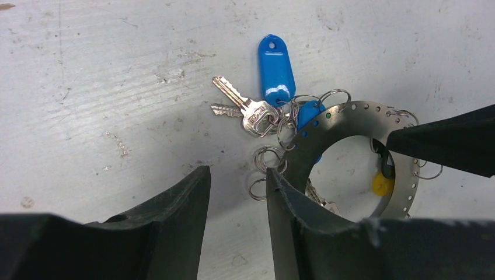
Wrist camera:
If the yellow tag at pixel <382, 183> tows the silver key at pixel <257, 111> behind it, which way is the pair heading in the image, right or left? right
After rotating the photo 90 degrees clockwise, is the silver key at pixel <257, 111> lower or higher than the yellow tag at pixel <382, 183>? higher
